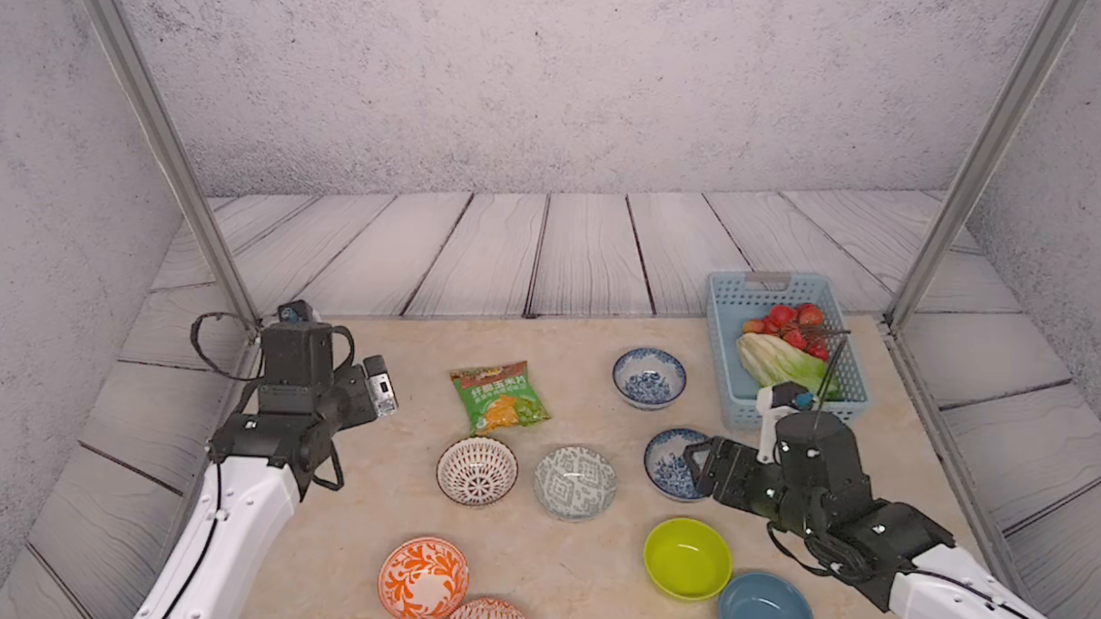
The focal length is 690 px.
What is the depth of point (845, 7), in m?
0.877
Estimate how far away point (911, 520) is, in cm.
58.0
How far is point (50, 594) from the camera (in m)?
0.764
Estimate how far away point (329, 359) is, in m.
0.648
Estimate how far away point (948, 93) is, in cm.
96.0
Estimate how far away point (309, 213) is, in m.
1.114
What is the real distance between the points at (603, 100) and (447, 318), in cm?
48.6
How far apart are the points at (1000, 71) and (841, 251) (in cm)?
33.1
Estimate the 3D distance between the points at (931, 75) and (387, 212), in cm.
81.7
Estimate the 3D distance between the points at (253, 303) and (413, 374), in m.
0.345
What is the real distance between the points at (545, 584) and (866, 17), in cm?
85.0
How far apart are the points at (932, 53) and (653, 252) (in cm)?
47.1
